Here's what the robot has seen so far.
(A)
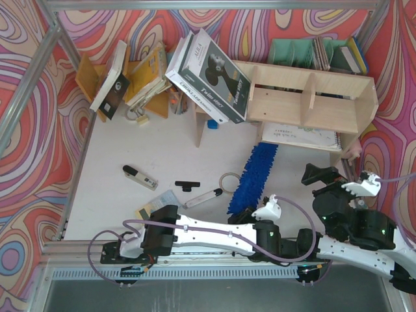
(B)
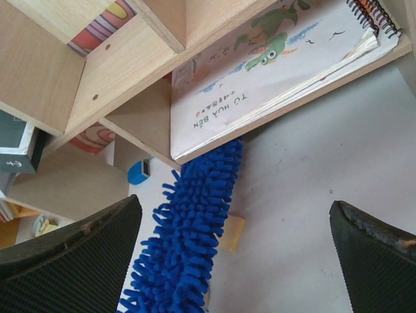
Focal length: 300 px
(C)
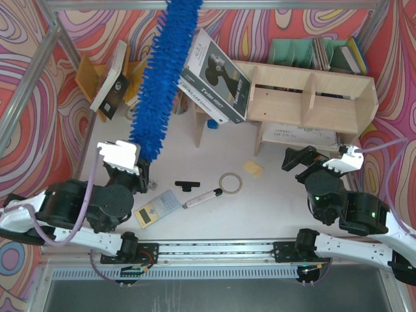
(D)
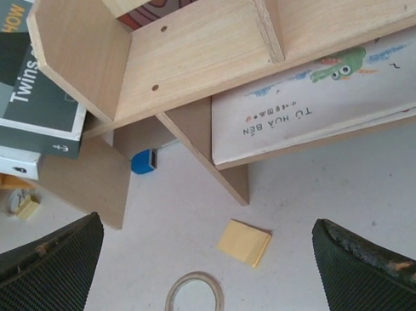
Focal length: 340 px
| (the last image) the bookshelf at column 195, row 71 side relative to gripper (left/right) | Left |
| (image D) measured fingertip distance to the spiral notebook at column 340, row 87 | 300 mm |
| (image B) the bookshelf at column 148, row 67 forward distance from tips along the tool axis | 191 mm |
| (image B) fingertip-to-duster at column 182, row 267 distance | 217 mm |
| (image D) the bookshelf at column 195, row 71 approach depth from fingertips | 216 mm |
